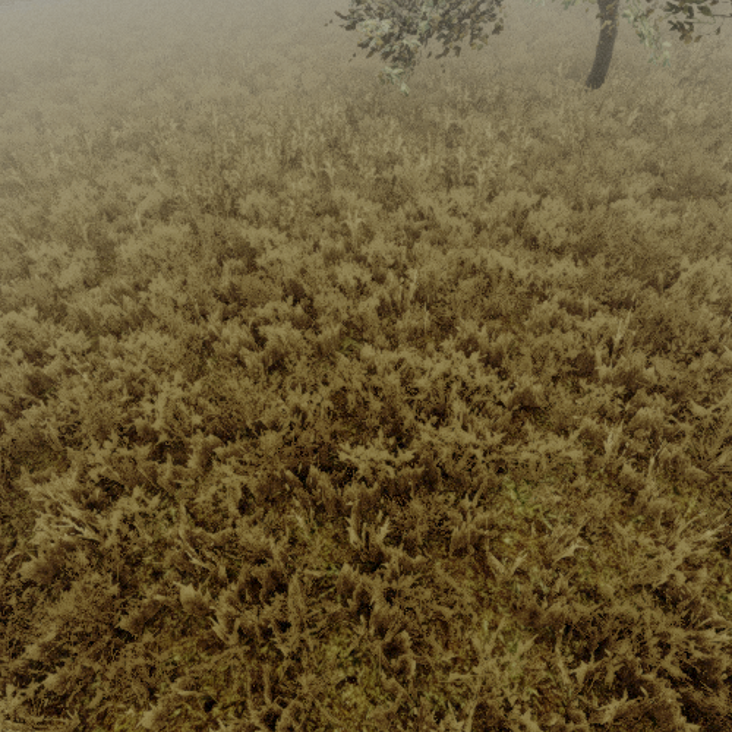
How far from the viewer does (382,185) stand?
7334 mm

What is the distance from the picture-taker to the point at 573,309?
536 centimetres

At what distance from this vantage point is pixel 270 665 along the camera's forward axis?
316cm

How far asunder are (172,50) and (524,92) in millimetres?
12278

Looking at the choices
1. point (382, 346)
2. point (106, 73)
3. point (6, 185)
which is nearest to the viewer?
point (382, 346)

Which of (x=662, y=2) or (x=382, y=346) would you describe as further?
(x=662, y=2)

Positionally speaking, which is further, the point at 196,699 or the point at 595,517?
the point at 595,517

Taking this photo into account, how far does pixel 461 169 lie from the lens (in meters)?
7.57

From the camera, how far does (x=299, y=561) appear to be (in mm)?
3619

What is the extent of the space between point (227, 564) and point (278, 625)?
0.65 meters

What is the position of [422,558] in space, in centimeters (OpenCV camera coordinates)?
(39, 133, 332)

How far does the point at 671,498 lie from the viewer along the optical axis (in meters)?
3.88

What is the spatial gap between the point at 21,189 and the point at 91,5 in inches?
915

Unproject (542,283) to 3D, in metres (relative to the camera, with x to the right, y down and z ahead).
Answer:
(2.05, -0.98, 5.49)

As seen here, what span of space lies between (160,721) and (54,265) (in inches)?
244

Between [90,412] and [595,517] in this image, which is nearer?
[595,517]

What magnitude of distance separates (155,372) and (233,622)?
2.73m

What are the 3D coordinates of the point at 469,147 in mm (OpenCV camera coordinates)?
(1675, -3576, 7538)

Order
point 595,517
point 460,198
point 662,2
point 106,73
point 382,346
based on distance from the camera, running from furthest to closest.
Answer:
point 662,2 > point 106,73 > point 460,198 > point 382,346 > point 595,517

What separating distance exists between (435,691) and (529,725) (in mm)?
627

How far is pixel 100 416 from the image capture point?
4.26 metres

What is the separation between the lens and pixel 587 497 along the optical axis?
391 cm

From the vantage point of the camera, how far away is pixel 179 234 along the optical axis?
604cm
